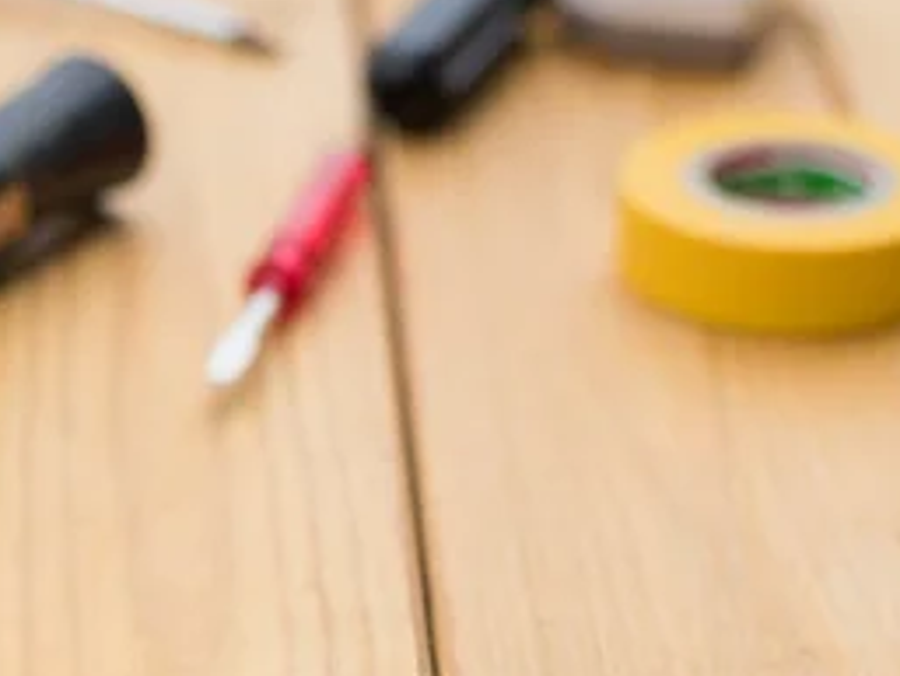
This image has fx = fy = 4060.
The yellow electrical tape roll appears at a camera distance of 79.5 cm.
